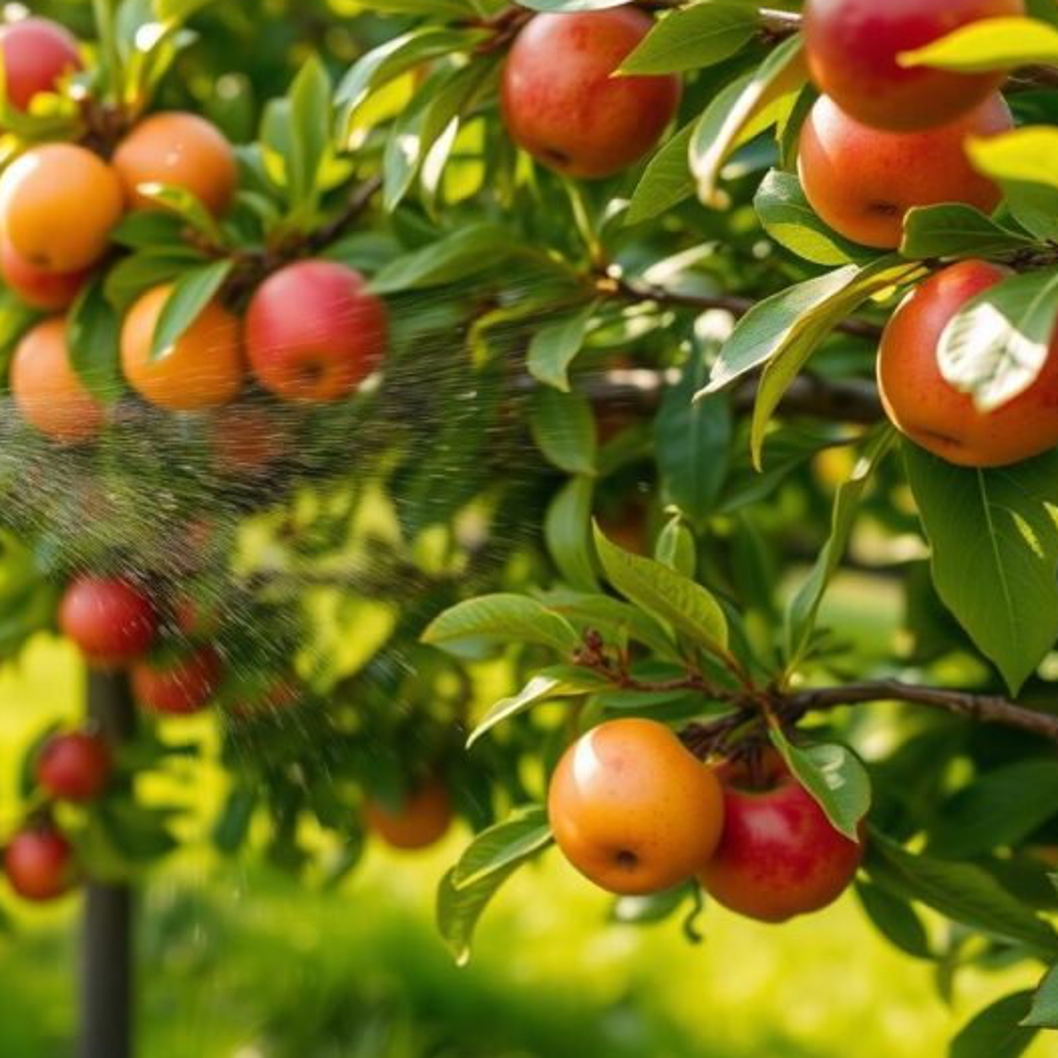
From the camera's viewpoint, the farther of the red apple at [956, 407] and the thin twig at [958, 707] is the thin twig.
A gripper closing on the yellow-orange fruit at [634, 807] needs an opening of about 55 mm.
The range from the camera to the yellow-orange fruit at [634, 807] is 742 mm.
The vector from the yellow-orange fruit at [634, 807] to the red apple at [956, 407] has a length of 157 mm.
